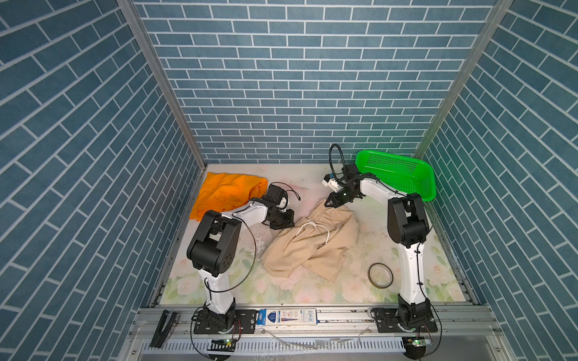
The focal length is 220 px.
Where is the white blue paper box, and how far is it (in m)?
(309, 316), 0.752 m
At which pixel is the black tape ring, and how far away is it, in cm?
(370, 281), 83.7 cm
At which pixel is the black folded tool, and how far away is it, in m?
(160, 337), 0.701 m
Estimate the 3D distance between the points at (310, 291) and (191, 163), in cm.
87.8
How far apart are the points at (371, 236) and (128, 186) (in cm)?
93.7
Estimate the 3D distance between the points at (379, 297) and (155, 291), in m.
0.857
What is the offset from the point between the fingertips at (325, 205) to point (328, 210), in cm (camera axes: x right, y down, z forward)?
1.3, 2.3, -1.8
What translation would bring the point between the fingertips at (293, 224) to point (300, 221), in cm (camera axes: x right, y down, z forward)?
3.2, -1.5, -0.1
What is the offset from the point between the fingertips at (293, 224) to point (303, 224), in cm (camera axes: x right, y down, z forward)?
4.3, -0.8, -2.8
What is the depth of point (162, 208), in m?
0.914
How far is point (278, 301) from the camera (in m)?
0.799
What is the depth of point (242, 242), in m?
0.948
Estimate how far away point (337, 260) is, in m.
0.878
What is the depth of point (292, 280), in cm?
84.5
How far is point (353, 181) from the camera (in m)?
0.814
